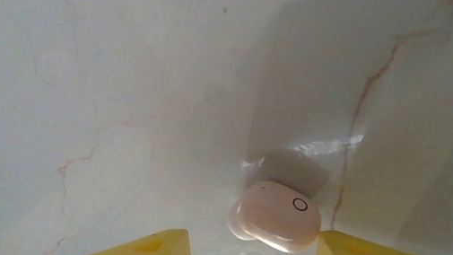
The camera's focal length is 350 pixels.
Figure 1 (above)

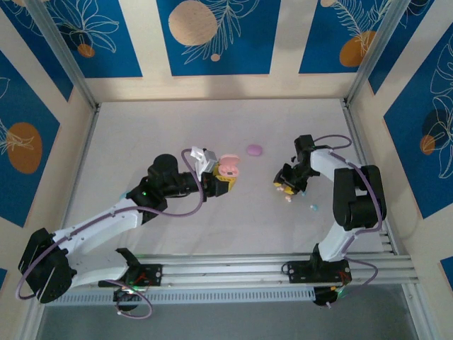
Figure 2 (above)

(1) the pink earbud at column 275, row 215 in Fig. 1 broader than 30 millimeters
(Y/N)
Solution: N
